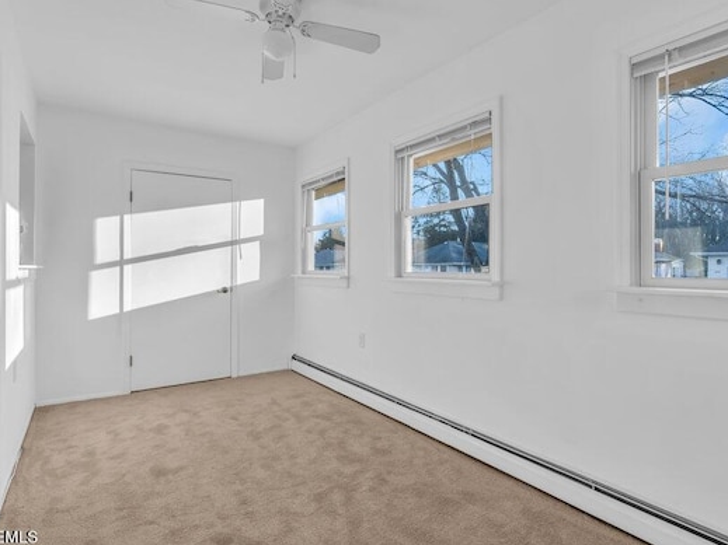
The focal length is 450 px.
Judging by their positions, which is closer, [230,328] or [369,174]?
[369,174]

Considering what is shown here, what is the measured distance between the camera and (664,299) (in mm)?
1863

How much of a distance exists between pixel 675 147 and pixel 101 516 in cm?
298

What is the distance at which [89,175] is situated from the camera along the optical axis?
3.66 meters

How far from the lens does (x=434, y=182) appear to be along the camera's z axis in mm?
3165

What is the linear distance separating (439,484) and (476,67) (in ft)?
7.81

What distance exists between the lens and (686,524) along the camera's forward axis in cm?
181

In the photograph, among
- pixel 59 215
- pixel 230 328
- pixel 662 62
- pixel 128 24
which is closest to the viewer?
pixel 662 62

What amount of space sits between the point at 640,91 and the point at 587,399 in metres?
1.42

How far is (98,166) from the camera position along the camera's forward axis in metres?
3.70

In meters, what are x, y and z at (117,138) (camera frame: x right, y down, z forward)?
(-2.16, -1.18, 3.79)

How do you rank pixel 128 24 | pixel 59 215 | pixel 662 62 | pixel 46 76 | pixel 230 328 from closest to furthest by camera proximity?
1. pixel 662 62
2. pixel 128 24
3. pixel 46 76
4. pixel 59 215
5. pixel 230 328

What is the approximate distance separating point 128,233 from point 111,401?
143 cm

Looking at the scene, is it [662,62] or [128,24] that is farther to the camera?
[128,24]

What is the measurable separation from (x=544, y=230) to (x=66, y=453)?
119 inches

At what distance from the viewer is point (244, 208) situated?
4480mm

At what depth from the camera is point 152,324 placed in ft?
13.0

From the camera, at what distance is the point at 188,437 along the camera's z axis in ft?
9.43

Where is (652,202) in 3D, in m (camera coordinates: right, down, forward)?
(1.25, -0.31, 1.98)

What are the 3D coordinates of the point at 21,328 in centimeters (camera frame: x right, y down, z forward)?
(-210, 34, 266)

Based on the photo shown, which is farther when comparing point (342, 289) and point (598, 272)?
point (342, 289)

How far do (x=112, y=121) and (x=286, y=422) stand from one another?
295 cm

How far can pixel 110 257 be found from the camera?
376 cm
